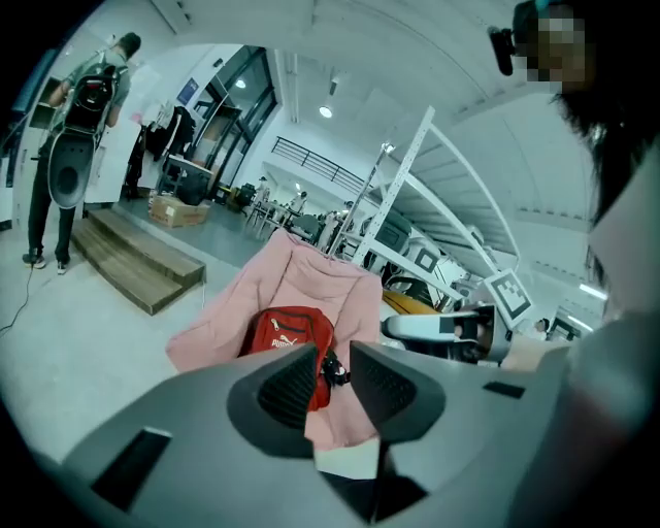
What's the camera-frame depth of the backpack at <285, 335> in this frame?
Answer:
I'd estimate 20 inches.
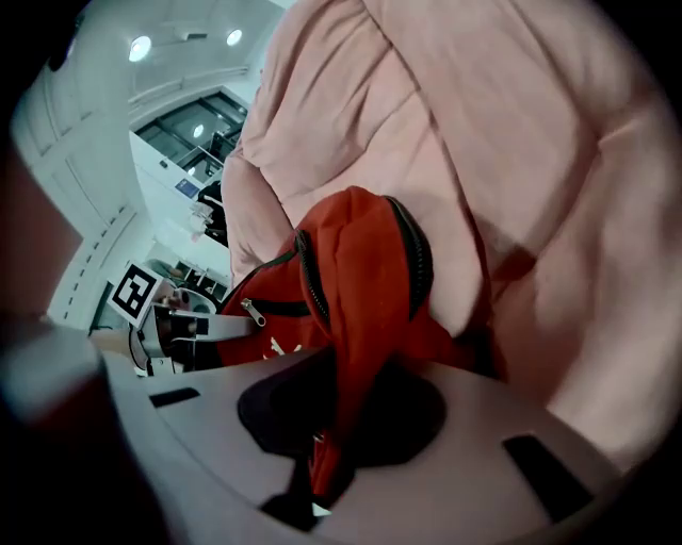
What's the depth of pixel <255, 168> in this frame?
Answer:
I'd estimate 12 inches.
